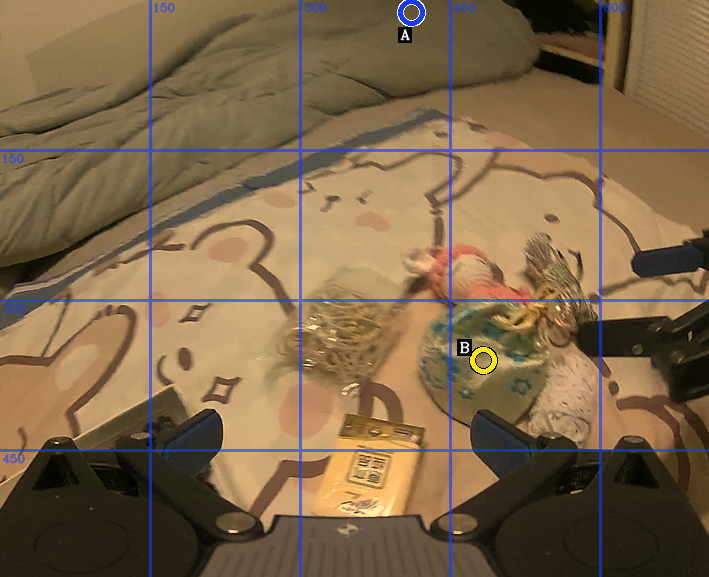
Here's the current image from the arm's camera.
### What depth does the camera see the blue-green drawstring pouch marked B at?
0.236 meters

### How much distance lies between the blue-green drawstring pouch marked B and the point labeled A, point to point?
1.120 meters

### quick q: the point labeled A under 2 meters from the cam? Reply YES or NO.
YES

